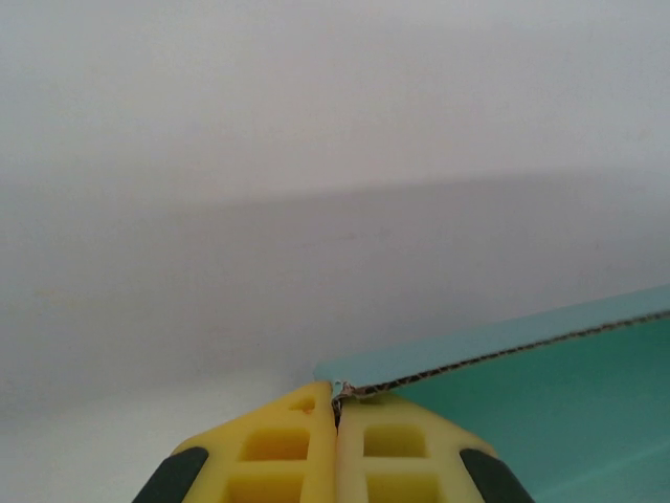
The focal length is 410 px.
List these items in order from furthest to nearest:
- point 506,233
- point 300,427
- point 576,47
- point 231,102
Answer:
1. point 576,47
2. point 506,233
3. point 231,102
4. point 300,427

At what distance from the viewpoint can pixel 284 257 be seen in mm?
182

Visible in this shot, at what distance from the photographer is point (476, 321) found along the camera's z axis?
20.3 cm

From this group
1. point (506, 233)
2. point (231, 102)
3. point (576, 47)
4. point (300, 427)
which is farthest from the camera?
point (576, 47)

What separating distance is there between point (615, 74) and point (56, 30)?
12.07 inches

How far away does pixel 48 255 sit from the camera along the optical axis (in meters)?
0.157

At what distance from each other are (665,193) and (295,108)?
235mm

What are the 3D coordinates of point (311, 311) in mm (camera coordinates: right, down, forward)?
(-9, 27, 182)

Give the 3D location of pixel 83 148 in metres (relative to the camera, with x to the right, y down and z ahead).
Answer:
(-0.101, -0.042, 0.166)

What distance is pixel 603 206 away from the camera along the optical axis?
237 mm

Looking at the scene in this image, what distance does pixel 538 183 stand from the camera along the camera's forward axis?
22.7 cm

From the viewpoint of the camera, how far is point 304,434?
0.230ft

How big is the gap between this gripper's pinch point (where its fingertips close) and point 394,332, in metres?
0.101

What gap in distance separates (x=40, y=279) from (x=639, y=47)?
36.1 cm

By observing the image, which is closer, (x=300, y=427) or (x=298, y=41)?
(x=300, y=427)

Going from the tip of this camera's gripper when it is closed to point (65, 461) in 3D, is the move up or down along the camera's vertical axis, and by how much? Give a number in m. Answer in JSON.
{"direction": "down", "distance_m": 0.042}

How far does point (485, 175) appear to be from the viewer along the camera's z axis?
218 millimetres

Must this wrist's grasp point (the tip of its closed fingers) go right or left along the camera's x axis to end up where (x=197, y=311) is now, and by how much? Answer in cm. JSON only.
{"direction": "left", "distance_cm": 5.7}

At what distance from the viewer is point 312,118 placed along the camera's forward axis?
0.640 feet

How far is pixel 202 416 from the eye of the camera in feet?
0.536

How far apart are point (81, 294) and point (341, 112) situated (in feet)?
0.456

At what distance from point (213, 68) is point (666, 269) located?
0.278 meters

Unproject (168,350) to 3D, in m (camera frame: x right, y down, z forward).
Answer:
(-0.065, 0.040, 0.164)

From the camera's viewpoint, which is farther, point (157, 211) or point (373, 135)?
point (373, 135)

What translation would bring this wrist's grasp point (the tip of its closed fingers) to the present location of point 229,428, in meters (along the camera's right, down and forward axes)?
(-0.020, -0.004, -0.022)

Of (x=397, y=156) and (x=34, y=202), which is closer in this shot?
(x=34, y=202)

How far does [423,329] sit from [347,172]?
8.3 centimetres
